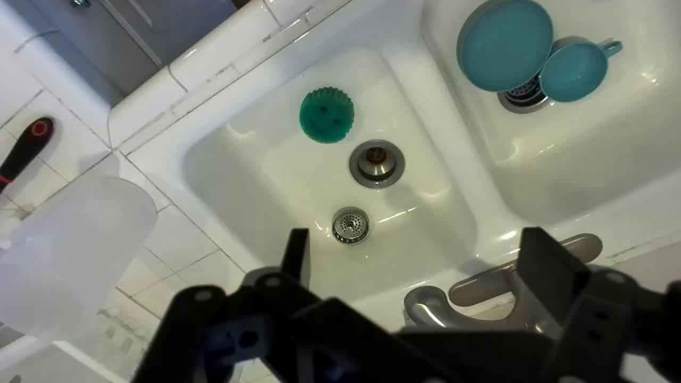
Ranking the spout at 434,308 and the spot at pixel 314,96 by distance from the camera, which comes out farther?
The spot at pixel 314,96
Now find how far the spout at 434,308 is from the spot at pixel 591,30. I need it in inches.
Around 21.0 inches
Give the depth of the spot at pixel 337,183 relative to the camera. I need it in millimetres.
Around 823 millimetres
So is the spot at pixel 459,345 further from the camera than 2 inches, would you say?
Yes
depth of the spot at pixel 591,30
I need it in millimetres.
Around 640 millimetres
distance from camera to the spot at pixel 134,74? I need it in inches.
Around 25.1 inches
